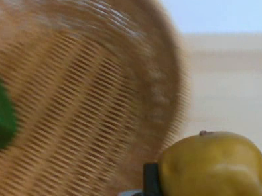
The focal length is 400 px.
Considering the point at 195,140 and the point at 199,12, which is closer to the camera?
the point at 195,140

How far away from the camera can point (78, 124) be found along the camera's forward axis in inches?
15.66

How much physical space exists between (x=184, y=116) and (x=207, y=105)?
0.295ft

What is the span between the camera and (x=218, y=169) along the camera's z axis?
0.486 feet

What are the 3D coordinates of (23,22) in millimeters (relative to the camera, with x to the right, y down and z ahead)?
(-113, -80, 430)

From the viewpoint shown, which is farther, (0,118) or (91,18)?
(91,18)

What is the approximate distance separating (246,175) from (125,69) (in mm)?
278

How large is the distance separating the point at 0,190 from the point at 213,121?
21.4 cm

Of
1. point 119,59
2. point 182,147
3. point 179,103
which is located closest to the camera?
point 182,147

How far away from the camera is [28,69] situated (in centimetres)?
42.0

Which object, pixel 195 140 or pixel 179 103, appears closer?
pixel 195 140

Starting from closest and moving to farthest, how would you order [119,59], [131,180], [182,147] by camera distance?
[182,147], [131,180], [119,59]

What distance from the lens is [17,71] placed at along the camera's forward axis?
42.1cm

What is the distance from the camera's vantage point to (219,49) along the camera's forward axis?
1.375 ft

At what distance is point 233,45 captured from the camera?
42.0cm

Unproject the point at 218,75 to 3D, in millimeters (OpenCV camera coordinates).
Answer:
(90, -23, 409)

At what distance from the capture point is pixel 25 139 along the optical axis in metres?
0.40

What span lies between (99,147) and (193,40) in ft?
0.49

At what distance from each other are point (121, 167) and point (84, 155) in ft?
0.13

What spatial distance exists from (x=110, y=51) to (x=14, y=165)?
5.85 inches

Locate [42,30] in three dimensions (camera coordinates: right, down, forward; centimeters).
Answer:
(-9.4, -7.1, 43.3)

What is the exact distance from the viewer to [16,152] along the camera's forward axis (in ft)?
1.28

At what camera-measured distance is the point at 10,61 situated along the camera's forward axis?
1.396ft
